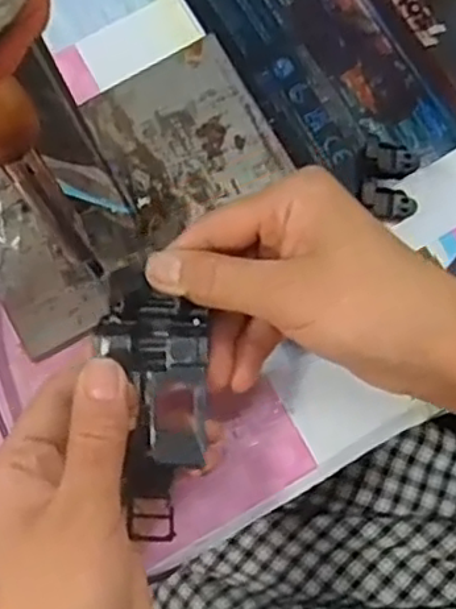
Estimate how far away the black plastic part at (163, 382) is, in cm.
30.9
